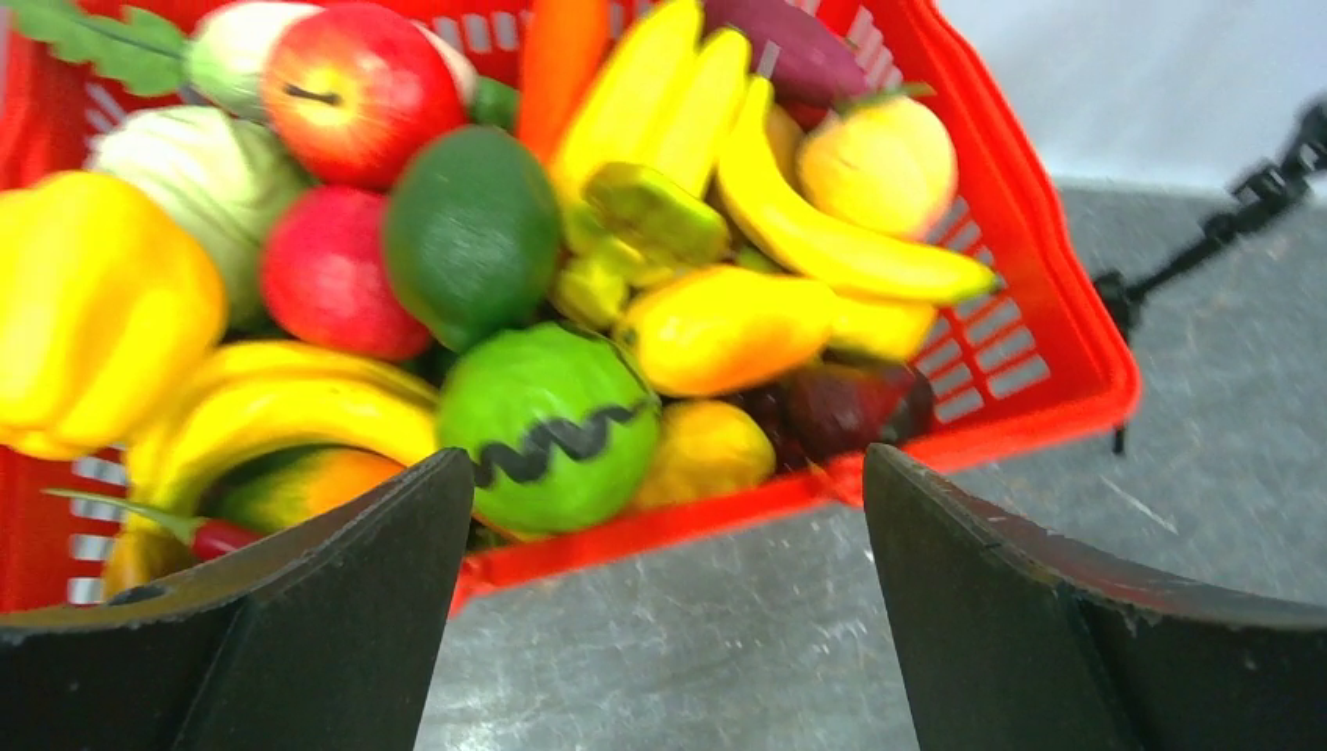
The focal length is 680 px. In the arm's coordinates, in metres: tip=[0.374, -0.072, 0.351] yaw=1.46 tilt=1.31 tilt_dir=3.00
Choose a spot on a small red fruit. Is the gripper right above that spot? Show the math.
Small red fruit: pixel (329, 298)
Going straight down, the gripper lands at: (633, 550)
Offset right in the image ≈ -0.122 m
Offset up in the image ≈ 0.094 m
Image right, in the arm's axes = (cos(yaw), sin(yaw)) = (cos(1.46), sin(1.46)) = (0.111, 0.994)
Image up, in the arm's axes = (-sin(yaw), cos(yaw)) = (-0.994, 0.111)
Move = offset right * image right + offset up * image up = -0.122 * (0.111, 0.994) + 0.094 * (-0.994, 0.111) = (-0.107, -0.111) m
Target = tip + move = (0.374, -0.072) + (-0.107, -0.111) = (0.267, -0.183) m
Length of the move = sqrt((-0.107)^2 + (-0.111)^2) = 0.154 m
Lined up (within 0.02 m)? 0.154 >= 0.02, so no
